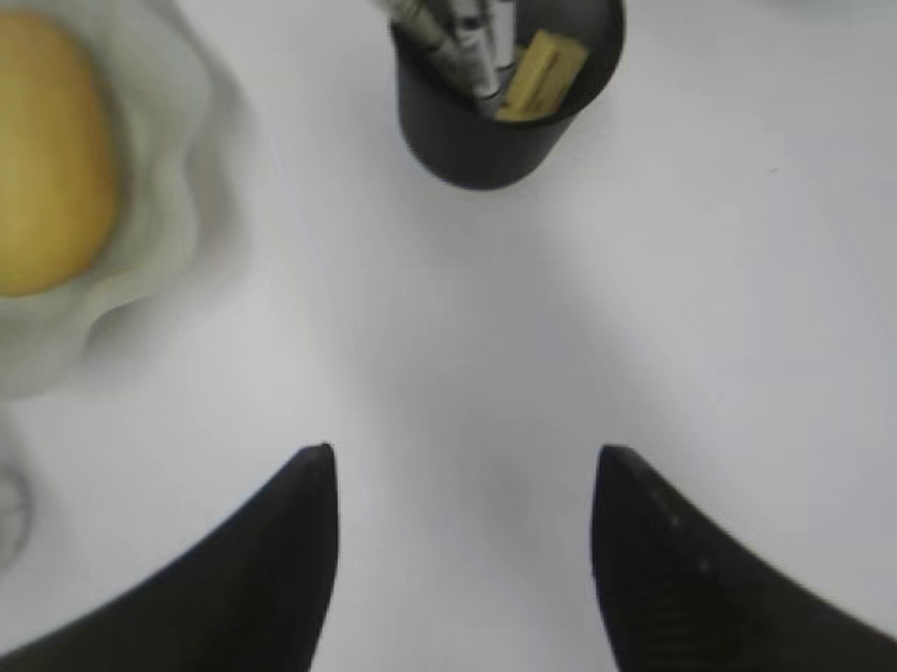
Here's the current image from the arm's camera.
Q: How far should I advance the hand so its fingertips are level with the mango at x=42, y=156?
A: 0.17 meters
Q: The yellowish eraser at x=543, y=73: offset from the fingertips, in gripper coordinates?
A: right 0.03 meters; up 0.06 meters; forward 0.19 meters
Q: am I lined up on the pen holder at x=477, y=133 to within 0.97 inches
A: no
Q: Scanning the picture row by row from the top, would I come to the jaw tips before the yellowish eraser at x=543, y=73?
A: no
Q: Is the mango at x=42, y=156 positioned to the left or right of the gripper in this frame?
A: left
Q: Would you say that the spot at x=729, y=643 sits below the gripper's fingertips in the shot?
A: yes
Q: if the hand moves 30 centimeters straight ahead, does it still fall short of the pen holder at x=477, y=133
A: no
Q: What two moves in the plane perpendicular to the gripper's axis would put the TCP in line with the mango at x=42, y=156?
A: left 0.16 meters; up 0.03 meters
